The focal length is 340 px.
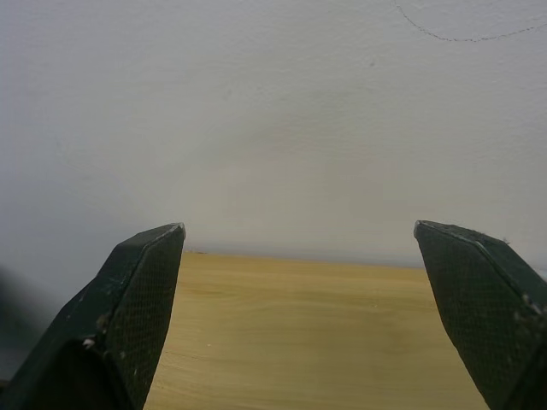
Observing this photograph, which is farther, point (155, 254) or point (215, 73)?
point (215, 73)

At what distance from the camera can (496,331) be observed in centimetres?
6.6

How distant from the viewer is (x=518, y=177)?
25.0 cm

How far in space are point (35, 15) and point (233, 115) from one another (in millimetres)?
161

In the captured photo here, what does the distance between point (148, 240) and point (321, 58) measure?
187mm

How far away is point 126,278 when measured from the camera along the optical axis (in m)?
0.066

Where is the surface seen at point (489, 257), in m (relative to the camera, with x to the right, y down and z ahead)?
(0.045, 0.011, 0.070)

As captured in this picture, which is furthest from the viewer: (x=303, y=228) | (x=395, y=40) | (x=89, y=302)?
(x=303, y=228)

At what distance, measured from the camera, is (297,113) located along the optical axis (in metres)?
0.252

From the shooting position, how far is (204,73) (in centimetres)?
24.7

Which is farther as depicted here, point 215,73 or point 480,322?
point 215,73

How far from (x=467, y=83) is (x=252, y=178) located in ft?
0.585

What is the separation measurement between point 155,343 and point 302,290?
7.97 inches

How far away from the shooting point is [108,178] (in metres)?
0.349

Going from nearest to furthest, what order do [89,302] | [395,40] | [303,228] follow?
[89,302], [395,40], [303,228]

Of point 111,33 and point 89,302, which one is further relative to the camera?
point 111,33

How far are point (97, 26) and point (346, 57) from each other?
180 mm

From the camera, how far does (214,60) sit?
238 millimetres

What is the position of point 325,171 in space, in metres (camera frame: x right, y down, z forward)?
(0.043, -0.027, 0.282)

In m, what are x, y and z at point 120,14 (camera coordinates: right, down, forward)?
(-0.106, -0.132, 0.232)

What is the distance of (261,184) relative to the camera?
0.307m

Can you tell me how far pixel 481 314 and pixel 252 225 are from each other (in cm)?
28.3

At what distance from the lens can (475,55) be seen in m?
0.203
